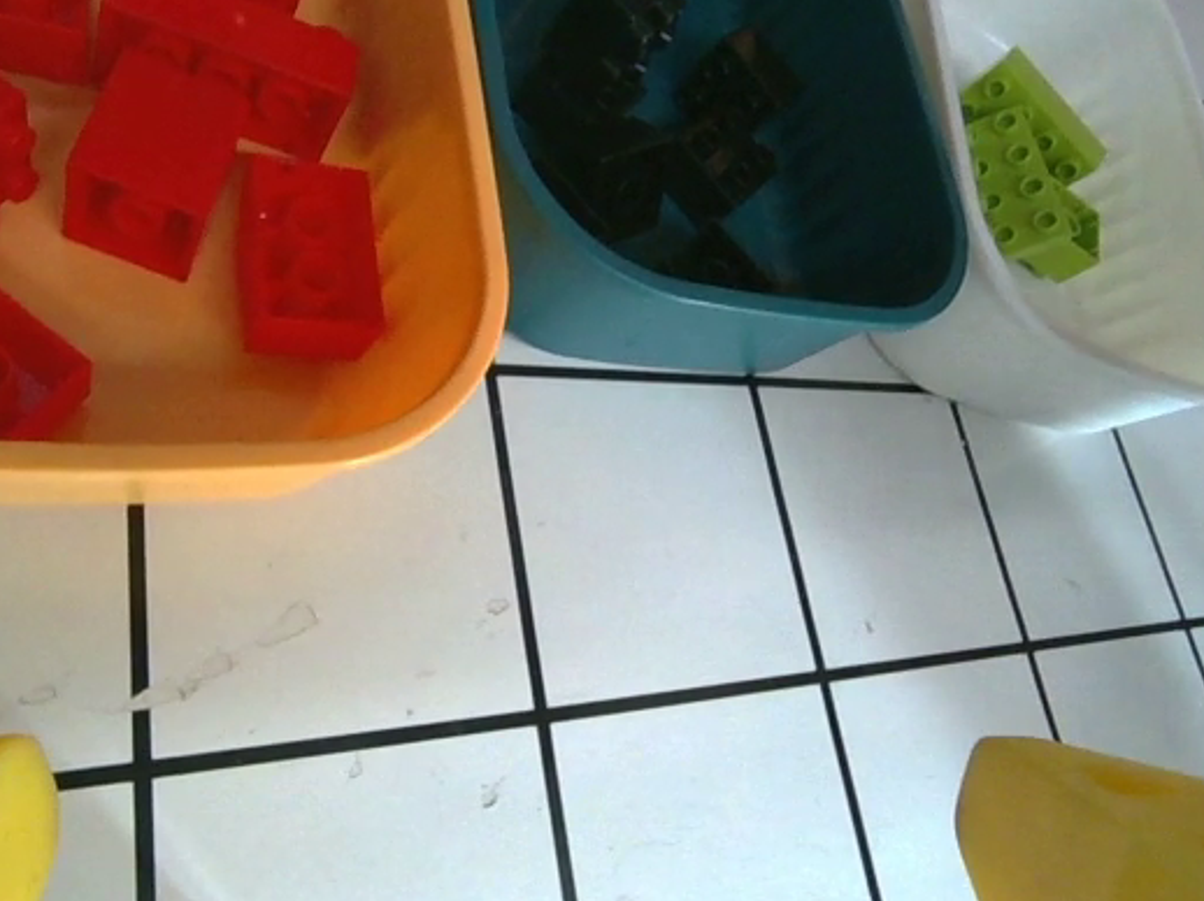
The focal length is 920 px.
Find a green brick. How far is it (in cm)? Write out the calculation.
Pixel: (1014, 82)
Edges: (987, 73), (1078, 178)
Span in the image = sqrt((1078 - 987)^2 + (178 - 73)^2) = 139 px
Real span ≈ 6.1 cm
Depth = focal length * real span / span in the image = 920 * 6.1 / 139 = 40.4 cm
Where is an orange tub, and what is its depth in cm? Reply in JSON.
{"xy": [187, 419], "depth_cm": 22.7}
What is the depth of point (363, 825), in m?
0.215
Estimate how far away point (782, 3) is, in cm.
35.2
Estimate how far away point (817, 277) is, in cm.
32.6
